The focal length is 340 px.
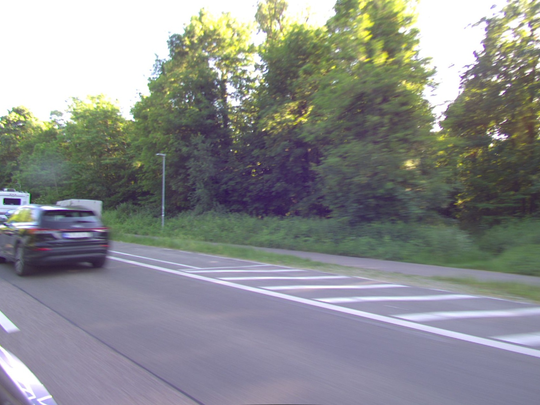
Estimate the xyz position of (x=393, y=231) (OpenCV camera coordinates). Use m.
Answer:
(4.74, 1.08, 12.71)

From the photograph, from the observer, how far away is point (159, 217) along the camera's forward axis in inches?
1115

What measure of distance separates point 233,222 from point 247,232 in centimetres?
248

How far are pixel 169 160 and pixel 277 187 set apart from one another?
8.43 meters

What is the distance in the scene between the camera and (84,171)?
38815mm

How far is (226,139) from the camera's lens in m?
26.5

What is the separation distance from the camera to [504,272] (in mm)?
9147

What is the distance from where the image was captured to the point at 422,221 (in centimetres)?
1374

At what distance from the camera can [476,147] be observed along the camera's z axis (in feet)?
71.9

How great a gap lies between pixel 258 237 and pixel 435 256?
7999mm

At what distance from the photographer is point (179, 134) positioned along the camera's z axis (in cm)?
3065

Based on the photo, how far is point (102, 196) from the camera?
37560 millimetres

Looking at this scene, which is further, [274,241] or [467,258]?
[274,241]

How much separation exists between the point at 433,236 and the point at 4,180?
2689 inches

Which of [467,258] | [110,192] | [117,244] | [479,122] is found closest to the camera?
[117,244]

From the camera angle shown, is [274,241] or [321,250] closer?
[321,250]

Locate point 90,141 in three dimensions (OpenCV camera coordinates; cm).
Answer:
(-1847, -610, 3554)

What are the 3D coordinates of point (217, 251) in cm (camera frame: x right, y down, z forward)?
(-195, 178, 1268)

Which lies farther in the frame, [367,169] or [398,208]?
[367,169]

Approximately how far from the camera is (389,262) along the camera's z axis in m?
11.1

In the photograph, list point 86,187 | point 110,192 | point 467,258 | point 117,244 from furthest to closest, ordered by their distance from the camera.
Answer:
point 110,192, point 86,187, point 467,258, point 117,244

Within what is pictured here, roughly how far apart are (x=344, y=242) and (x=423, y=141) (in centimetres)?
588

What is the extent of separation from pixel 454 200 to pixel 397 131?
3714 millimetres
